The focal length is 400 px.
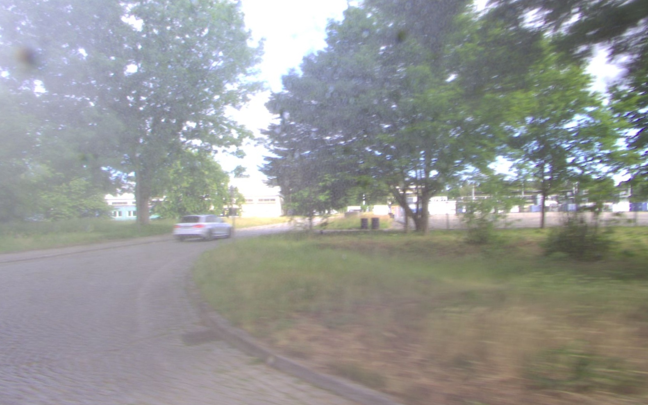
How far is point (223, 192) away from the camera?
58836 mm

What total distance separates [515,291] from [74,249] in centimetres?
1763

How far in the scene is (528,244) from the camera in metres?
11.8

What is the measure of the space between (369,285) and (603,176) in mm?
20643

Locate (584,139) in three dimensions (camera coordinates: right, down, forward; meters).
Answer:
(12.33, -2.84, 18.97)

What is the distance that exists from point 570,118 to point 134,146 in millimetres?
26347

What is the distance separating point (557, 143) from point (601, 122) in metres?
2.10

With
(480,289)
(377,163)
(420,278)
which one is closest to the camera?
(480,289)

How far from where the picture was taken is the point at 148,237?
24.5 meters

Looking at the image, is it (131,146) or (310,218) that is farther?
(131,146)

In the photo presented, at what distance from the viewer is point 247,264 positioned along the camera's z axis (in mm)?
9625

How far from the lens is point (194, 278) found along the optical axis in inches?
353

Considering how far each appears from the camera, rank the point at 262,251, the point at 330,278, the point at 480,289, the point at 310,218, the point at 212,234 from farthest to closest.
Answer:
the point at 212,234, the point at 310,218, the point at 262,251, the point at 330,278, the point at 480,289

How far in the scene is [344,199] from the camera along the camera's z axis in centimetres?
2378

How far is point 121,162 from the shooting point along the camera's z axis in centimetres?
2198

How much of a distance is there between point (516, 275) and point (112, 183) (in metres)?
24.9

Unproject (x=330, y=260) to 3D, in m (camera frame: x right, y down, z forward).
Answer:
(0.15, 1.41, 10.14)

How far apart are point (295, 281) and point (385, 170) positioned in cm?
1406

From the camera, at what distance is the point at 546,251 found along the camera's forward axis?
36.0ft

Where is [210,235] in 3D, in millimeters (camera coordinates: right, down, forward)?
(-6164, 1752, 21751)

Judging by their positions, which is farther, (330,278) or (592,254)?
(592,254)

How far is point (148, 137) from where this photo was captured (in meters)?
27.6
